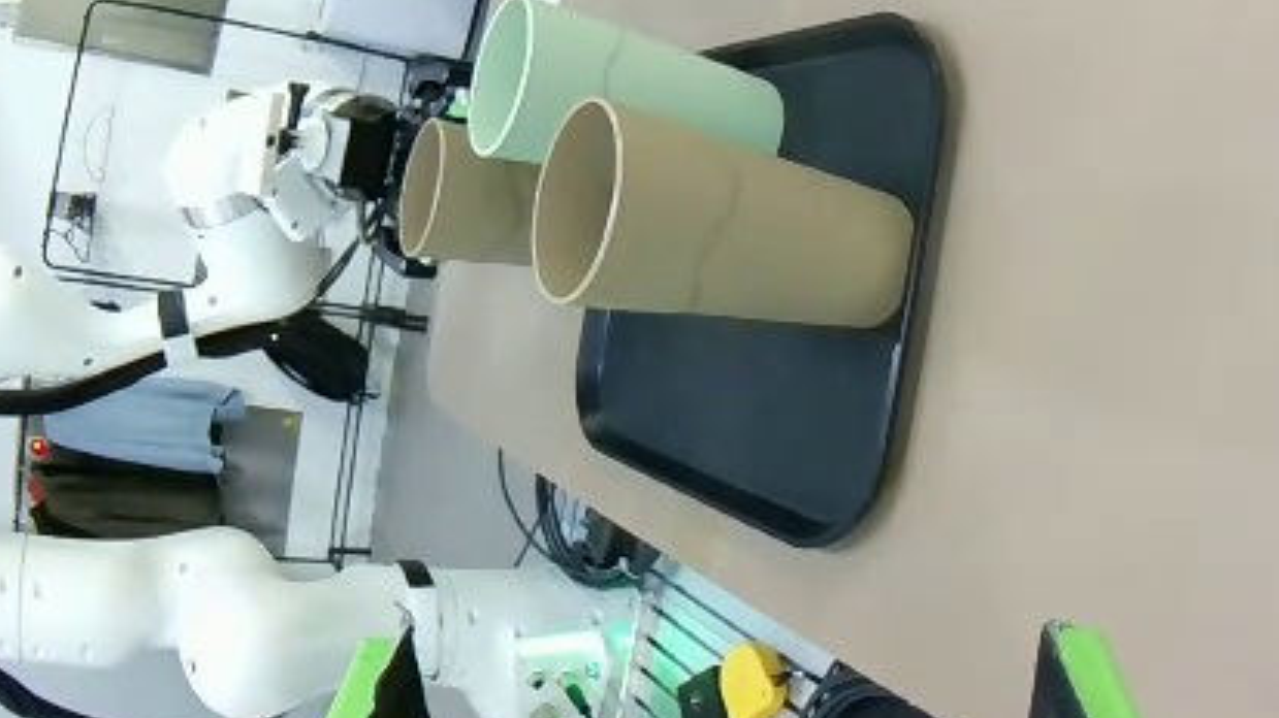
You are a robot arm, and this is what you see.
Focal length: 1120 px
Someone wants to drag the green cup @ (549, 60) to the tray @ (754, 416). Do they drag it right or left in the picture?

right

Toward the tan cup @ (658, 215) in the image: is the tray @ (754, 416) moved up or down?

up

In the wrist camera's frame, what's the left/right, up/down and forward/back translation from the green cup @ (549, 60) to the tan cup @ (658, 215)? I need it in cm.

right 5.8, down 8.9 and back 10.2

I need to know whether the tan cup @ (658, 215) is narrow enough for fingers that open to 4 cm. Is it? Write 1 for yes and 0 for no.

0

